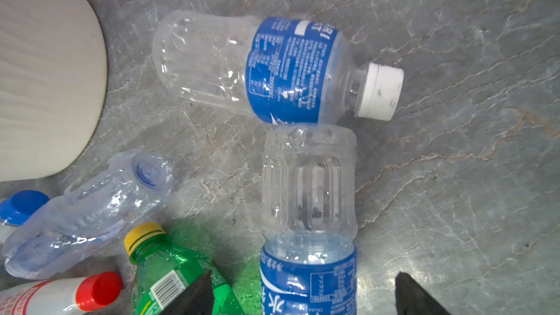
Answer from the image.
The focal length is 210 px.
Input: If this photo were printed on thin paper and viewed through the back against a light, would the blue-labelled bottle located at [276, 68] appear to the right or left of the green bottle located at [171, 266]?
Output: left
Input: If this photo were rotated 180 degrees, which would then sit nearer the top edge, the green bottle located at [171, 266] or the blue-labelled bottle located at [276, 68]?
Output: the green bottle
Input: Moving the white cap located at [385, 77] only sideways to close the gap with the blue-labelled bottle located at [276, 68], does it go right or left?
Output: left
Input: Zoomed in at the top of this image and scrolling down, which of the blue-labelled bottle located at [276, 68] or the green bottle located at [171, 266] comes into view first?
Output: the blue-labelled bottle
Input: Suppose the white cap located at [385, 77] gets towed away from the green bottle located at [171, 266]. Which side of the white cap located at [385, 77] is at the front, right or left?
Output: right
